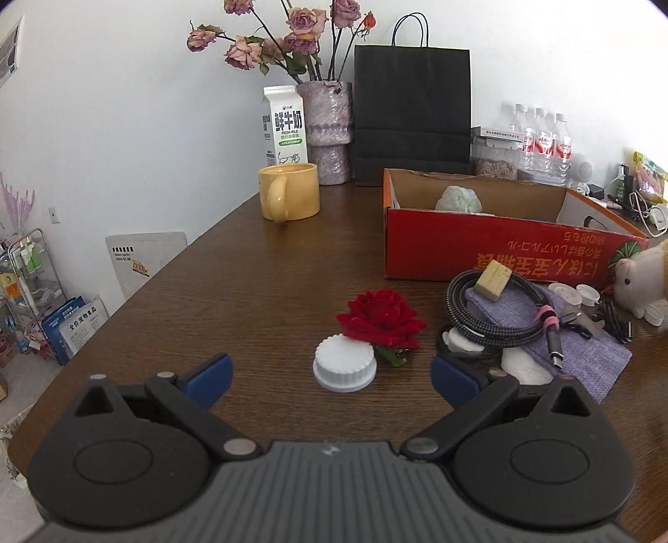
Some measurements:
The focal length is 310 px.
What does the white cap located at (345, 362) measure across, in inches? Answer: Around 1.6in
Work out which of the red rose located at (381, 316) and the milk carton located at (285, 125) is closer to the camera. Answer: The red rose
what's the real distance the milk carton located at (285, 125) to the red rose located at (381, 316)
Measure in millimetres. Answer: Around 519mm
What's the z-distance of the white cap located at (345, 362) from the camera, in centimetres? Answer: Around 18.3cm
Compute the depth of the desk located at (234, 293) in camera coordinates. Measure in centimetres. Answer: Around 29.4cm
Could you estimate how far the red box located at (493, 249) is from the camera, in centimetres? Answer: Around 26.1cm
